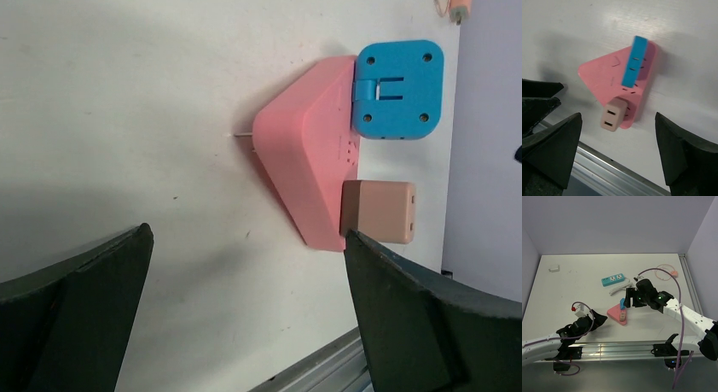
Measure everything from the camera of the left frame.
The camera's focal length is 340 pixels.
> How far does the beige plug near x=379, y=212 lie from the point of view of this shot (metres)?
Roughly 0.221 m.
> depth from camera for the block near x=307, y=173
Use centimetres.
Roughly 19.1 cm.
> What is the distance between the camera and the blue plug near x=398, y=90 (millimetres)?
Roughly 226 mm.
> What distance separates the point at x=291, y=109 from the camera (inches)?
Roughly 7.1 in.
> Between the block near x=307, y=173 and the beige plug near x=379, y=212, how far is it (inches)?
Roughly 2.6 in.
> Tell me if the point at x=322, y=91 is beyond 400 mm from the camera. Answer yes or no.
No.
